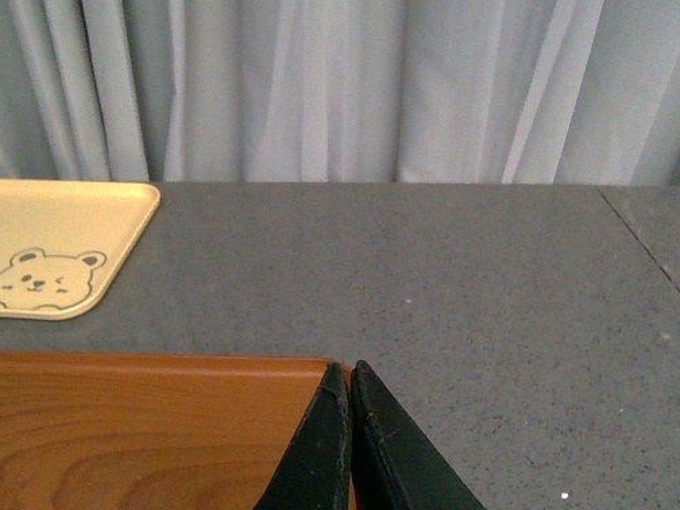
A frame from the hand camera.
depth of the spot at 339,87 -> 58.5cm, roughly.
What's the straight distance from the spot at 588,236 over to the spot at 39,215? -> About 58.7cm.
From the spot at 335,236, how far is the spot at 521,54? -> Roughly 25.9cm.
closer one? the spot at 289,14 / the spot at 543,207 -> The spot at 289,14 is in front.
